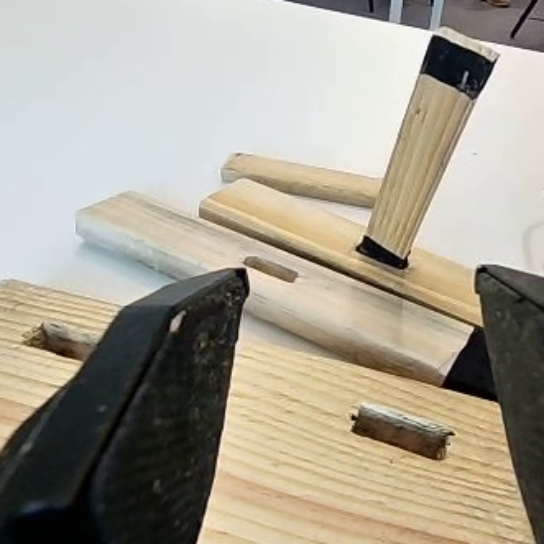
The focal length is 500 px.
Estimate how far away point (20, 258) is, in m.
0.267
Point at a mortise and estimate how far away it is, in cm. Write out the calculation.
Position in the image: (418, 434)
Endpoints: (354, 414), (447, 445)
Span in the image = √((447 − 354)² + (445 − 414)²) = 98 px
True span ≈ 3.8 cm
Depth = focal length × true span / span in the image = 500 × 3.8 / 98 = 19.4 cm
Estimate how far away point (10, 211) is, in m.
0.295
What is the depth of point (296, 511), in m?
0.165
